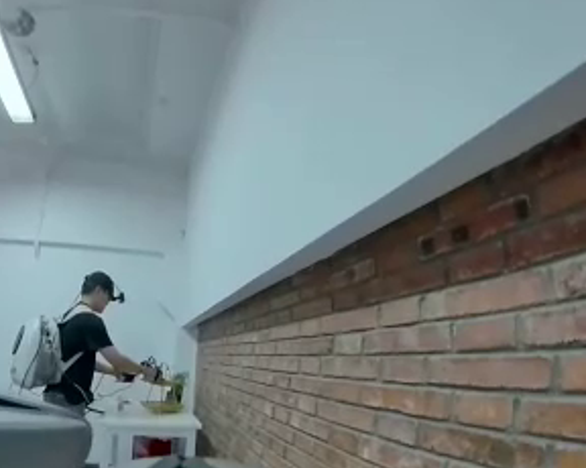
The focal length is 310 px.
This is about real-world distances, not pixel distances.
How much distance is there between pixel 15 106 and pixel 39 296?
1.657 m

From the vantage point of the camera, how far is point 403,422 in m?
0.554

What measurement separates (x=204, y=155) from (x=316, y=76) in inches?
66.25

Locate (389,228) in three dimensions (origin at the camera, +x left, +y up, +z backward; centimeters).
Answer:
(-22.0, 1.5, -73.6)

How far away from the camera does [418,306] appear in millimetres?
617

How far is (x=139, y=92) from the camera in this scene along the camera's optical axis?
2.372 metres

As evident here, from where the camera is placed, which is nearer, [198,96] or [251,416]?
[251,416]

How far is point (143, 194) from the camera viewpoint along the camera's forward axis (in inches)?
113.53

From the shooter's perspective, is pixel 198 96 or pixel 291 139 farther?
pixel 198 96

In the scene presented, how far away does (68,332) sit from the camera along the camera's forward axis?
130.0 centimetres

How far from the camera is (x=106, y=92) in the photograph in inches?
89.66

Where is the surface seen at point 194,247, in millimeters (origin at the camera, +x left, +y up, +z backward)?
(751, -85, -2311)

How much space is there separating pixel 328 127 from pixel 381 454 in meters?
0.724

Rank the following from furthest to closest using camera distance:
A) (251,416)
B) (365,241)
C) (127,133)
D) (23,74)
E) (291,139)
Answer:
1. (127,133)
2. (23,74)
3. (251,416)
4. (291,139)
5. (365,241)

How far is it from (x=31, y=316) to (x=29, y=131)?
1900mm

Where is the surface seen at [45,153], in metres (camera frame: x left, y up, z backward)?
(2.447, 1.002, -2.569)

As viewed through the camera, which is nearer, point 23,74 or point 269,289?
point 269,289

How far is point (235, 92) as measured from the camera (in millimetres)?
1634

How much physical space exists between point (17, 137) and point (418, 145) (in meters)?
3.615

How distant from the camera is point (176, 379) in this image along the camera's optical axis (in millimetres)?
2014

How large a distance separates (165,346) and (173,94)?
217.0cm

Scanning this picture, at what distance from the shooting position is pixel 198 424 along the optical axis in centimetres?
147.1

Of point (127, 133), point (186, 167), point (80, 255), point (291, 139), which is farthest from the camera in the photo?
point (186, 167)
